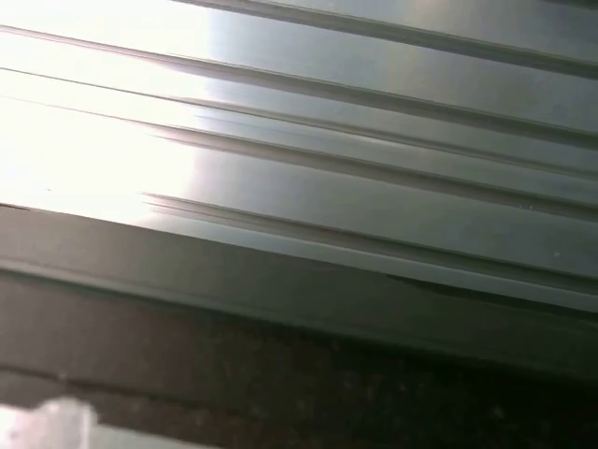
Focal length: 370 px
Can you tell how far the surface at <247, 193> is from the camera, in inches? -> About 8.2 inches
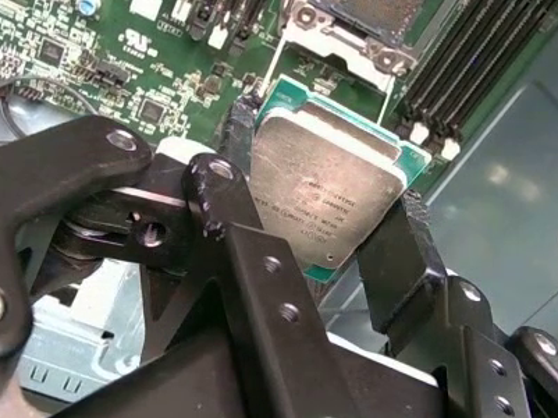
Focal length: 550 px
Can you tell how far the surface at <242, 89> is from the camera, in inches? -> About 11.6 inches
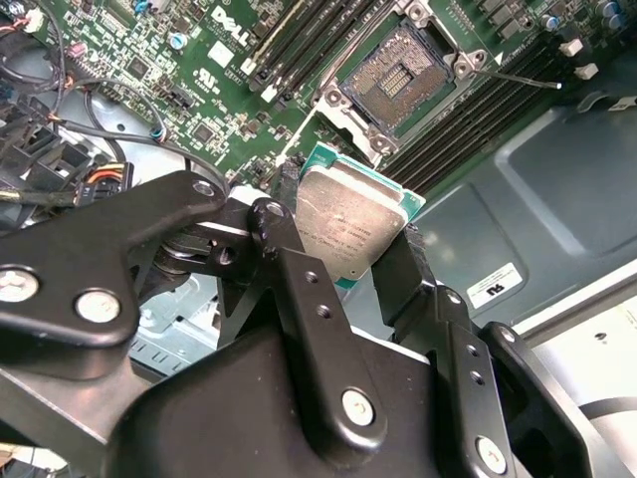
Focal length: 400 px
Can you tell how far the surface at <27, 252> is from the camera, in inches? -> About 2.6 inches
